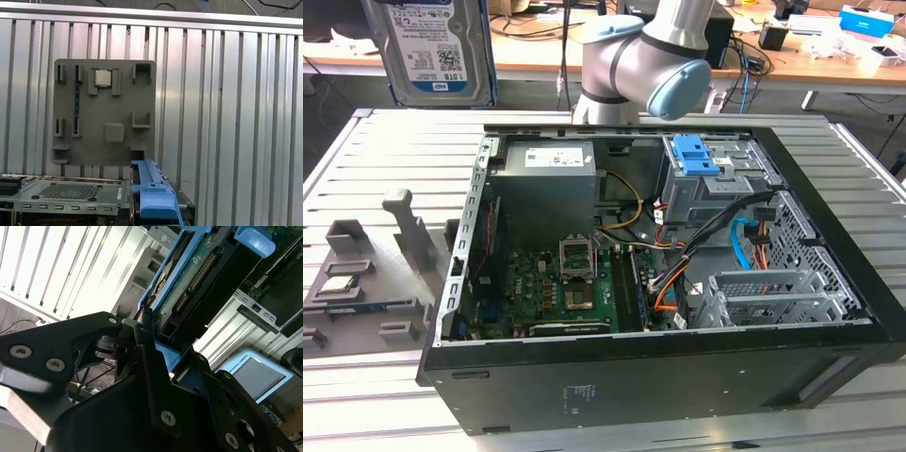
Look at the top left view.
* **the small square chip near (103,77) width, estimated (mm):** 32
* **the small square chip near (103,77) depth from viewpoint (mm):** 498
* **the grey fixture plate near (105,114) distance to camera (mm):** 504
